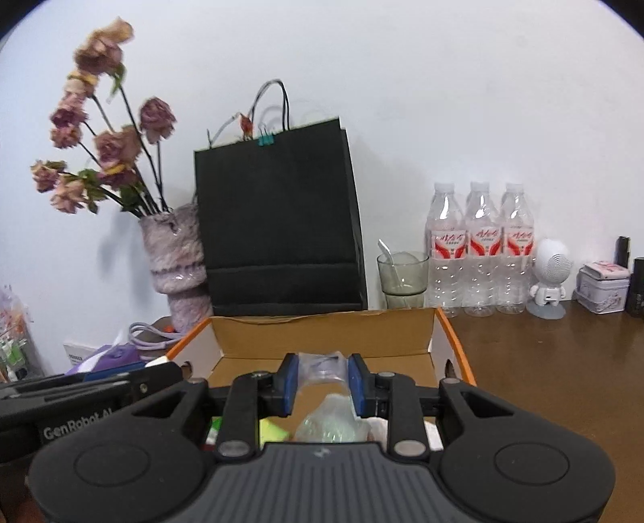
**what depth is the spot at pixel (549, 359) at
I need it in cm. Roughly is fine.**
31 centimeters

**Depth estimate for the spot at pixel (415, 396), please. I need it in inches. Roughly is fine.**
3 inches

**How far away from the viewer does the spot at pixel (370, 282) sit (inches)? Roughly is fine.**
21 inches

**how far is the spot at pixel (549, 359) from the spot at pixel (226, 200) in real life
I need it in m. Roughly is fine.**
0.53 meters

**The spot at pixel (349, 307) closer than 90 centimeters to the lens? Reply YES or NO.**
YES

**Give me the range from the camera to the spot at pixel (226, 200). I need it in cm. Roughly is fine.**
43 centimeters

